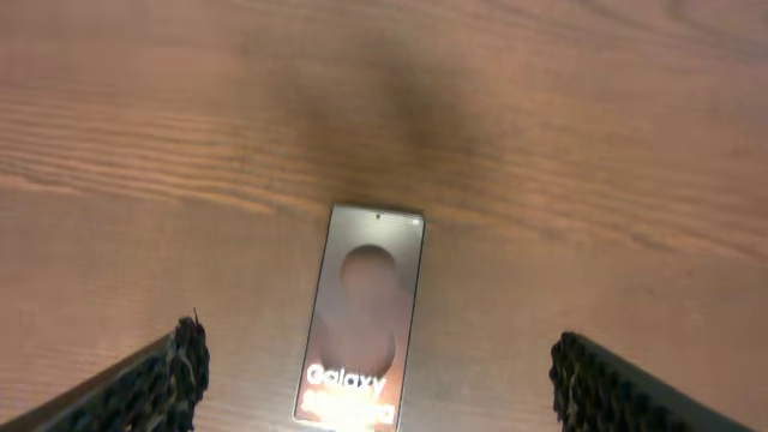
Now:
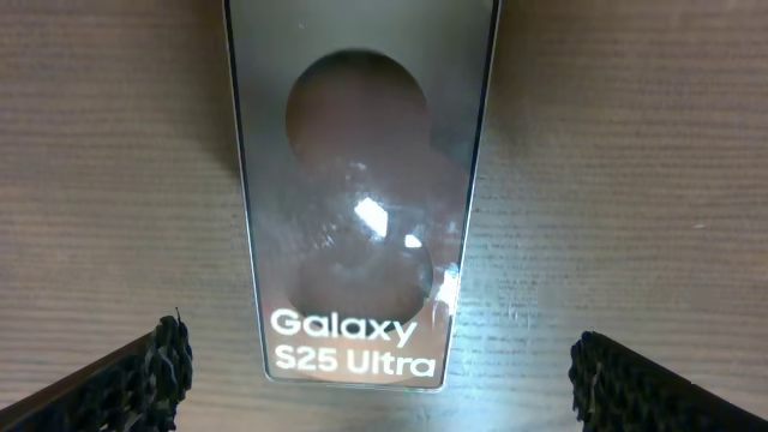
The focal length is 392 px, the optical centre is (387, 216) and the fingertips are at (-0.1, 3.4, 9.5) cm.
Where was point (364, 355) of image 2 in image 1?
[353, 402]
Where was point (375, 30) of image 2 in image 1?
[379, 237]
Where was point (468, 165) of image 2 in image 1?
[413, 292]
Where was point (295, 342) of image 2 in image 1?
[316, 389]
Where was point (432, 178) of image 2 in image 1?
[397, 298]
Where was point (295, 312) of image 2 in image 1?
[322, 367]
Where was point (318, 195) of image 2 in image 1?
[348, 304]
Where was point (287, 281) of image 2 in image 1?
[322, 346]
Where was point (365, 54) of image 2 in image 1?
[374, 247]
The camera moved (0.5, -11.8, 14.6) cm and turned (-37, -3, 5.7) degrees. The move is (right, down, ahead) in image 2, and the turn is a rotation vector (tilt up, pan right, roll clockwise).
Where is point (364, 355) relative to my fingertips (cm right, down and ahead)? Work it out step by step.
Same point in image 1: (353, 402)
Lens distortion: small
Corrected for the turn = (353, 402) rotated by (37, 3, -5.7) degrees = (381, 137)
Shift in y = 137 - 355 = -218 px
Pixels from centre = 137 - 216 = -79 px
Depth = (focal length * move down - pixels from centre * move ahead) / shift = (392 * (-11.8) - (-79) * 14.6) / (-218) = (-4625.6 - (-1153.4)) / (-218) = -3472.2 / (-218) = 15.9 cm
Right of the camera = (x - centre x) * depth / focal length = (364 - 387) * 15.9 / 392 = -0.9 cm
Down from the camera = (y - centre y) * depth / focal length = (355 - 216) * 15.9 / 392 = 5.6 cm
Offset = (right, down, depth) - fingertips = (-0.9, 5.6, 15.9) - (-0.1, 3.4, 9.5) = (-0.8, 2.2, 6.4) cm
Between the fingers? no
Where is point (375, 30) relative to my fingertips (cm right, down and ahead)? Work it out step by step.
Same point in image 1: (379, 237)
Lens distortion: small
Corrected for the turn = (379, 237) rotated by (37, 3, -5.7) degrees = (389, -48)
Shift in y = -48 - 30 = -78 px
Pixels from centre = -48 - 216 = -264 px
Depth = (focal length * move down - pixels from centre * move ahead) / shift = (392 * (-11.8) - (-264) * 14.6) / (-78) = (-4625.6 - (-3854.4)) / (-78) = -771.2 / (-78) = 9.9 cm
Right of the camera = (x - centre x) * depth / focal length = (375 - 387) * 9.9 / 392 = -0.3 cm
Down from the camera = (y - centre y) * depth / focal length = (30 - 216) * 9.9 / 392 = -4.7 cm
Offset = (right, down, depth) - fingertips = (-0.3, -4.7, 9.9) - (-0.1, 3.4, 9.5) = (-0.2, -8.1, 0.4) cm
Between the fingers? no
